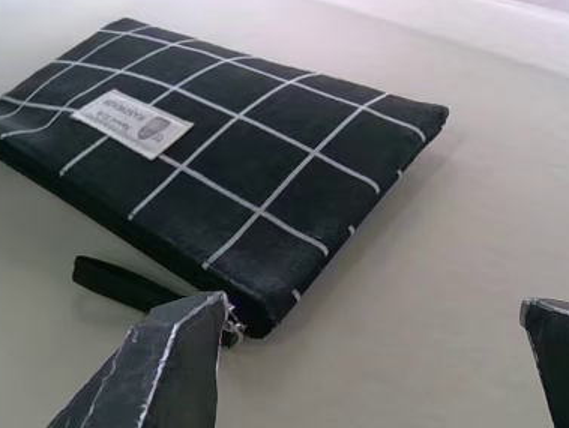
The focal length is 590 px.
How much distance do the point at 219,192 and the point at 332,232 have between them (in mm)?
47

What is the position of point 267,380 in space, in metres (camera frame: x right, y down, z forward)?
(-0.005, 0.052, 0.184)

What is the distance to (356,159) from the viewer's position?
230 millimetres

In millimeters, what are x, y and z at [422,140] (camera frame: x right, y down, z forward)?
(55, -29, 235)

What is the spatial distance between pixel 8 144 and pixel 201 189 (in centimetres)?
9.6

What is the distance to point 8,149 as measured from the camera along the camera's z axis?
26.7 cm

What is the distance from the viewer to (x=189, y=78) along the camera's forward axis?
284 millimetres

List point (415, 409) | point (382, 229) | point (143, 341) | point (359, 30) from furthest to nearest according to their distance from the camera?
1. point (359, 30)
2. point (382, 229)
3. point (415, 409)
4. point (143, 341)

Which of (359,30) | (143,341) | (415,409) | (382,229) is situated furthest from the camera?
(359,30)

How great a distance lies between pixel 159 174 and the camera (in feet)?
0.788

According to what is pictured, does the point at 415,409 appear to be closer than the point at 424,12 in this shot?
Yes

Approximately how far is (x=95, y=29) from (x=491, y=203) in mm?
259

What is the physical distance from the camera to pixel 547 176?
8.67 inches

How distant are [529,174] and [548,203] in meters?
0.016

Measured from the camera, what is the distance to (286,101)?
261 millimetres

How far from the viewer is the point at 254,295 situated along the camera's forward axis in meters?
0.195

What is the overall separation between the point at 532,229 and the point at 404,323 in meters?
0.060

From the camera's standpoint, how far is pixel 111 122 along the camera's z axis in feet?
0.877

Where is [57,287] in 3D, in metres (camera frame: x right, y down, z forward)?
(-0.085, 0.028, 0.228)

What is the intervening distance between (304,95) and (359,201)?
6.8cm

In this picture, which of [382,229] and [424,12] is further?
[424,12]

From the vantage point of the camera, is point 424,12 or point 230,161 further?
point 424,12

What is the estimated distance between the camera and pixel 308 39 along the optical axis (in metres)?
0.318
